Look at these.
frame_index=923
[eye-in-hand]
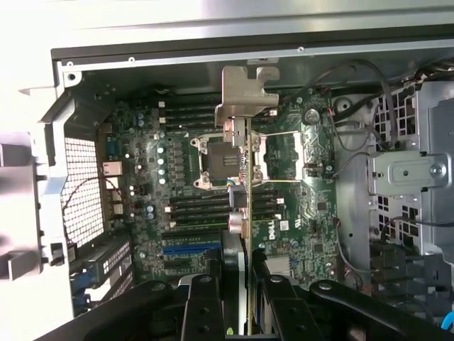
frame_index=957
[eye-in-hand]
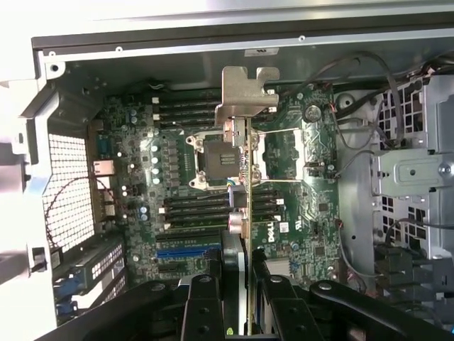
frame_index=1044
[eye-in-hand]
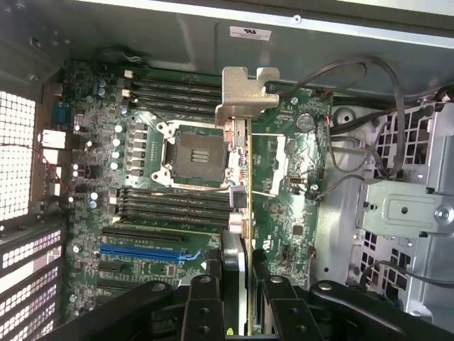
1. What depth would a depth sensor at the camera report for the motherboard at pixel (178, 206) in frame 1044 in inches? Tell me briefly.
About 12.4 inches.
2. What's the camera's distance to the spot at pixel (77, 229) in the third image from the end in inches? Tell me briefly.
11.1 inches or so.
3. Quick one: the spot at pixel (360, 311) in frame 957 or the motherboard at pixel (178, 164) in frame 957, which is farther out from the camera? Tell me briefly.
The motherboard at pixel (178, 164) in frame 957 sits farther back.
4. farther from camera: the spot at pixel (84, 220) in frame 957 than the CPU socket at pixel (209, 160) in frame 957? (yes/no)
No
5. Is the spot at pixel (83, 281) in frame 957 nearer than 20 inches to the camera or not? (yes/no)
Yes
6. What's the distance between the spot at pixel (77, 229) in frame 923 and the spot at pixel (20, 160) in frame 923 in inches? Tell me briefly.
They're about 7.1 inches apart.
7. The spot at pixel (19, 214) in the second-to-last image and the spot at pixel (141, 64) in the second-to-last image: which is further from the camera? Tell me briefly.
The spot at pixel (19, 214) in the second-to-last image, by depth.
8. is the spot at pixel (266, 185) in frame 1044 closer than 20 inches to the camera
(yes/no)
Yes
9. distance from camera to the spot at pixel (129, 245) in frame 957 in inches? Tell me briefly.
Depth: 14.4 inches.
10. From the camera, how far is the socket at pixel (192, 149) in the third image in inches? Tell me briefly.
Approximately 12.3 inches.
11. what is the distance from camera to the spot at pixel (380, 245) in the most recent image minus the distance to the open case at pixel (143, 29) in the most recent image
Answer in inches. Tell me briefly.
3.3 inches more distance.
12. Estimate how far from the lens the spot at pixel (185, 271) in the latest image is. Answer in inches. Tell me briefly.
Somewhere near 12.7 inches.
